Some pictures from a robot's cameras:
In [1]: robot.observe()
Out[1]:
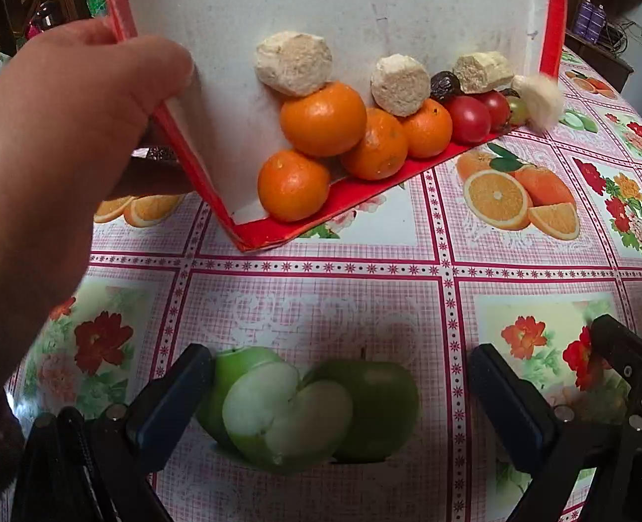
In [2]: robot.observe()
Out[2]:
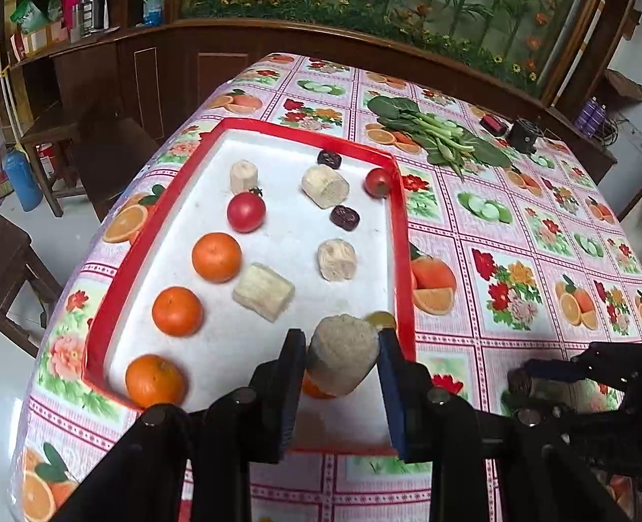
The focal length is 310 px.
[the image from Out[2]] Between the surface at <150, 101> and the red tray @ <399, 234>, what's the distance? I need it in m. About 1.410 metres
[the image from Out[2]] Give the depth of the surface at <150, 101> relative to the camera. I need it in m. About 1.117 metres
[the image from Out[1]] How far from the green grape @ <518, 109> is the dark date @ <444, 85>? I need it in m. About 0.082 metres
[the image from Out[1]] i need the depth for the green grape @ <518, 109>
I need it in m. About 0.174 metres
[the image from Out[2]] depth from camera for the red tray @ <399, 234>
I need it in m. About 0.260 metres
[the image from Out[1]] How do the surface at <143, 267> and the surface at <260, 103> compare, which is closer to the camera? The surface at <260, 103>
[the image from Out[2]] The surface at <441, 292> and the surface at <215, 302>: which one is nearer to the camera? The surface at <215, 302>
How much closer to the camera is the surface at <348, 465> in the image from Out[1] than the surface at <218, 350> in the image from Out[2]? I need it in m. 0.098 metres
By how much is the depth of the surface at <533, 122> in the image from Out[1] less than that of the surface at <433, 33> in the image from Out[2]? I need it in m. 0.788 metres
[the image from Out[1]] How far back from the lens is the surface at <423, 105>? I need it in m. About 0.141 metres
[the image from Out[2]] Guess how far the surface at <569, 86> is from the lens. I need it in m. About 1.037 metres
